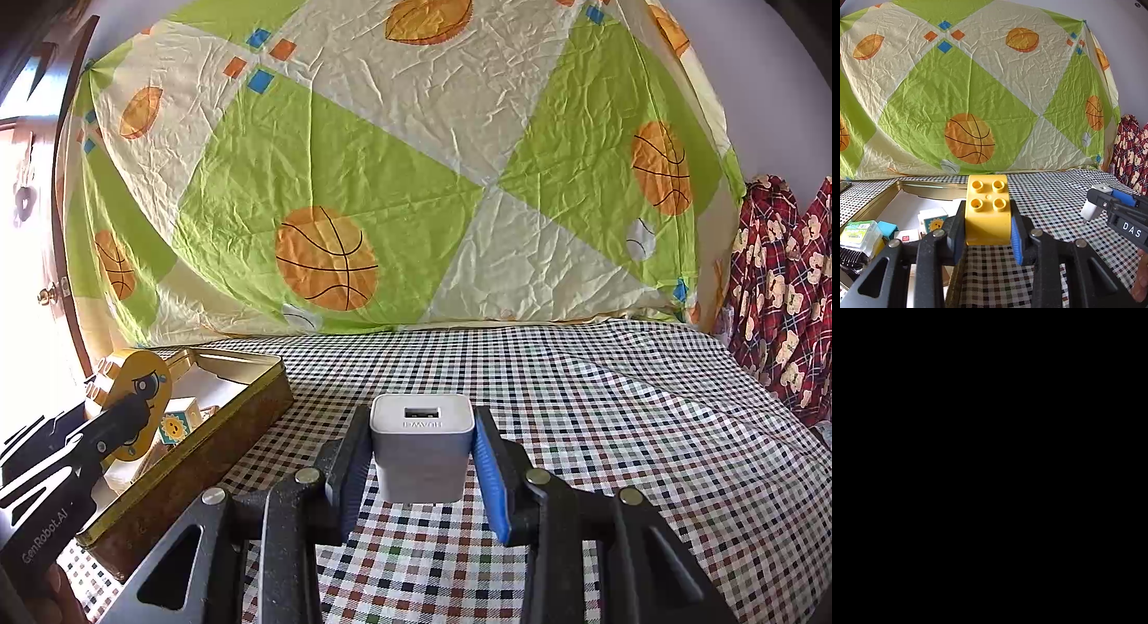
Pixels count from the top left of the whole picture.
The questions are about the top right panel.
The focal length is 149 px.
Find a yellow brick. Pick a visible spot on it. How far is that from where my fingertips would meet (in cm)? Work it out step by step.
Where the fingertips would meet: pixel (987, 205), depth: about 13.1 cm
Yellow brick: pixel (988, 215), depth: about 9.6 cm
Ahead = object depth - fingertip depth = 9.6 - 13.1 = -3.5 cm
Right of the fingertips: about 0.1 cm
Down from the fingertips: about -0.3 cm
Straight-line distance = sqrt(ahead^2 + right^2 + down^2) = sqrt((-3.5)^2 + 0.1^2 + (-0.3)^2) = 3.5 cm
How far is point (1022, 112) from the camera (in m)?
0.455
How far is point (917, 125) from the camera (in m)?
0.402
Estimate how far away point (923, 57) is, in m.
0.338
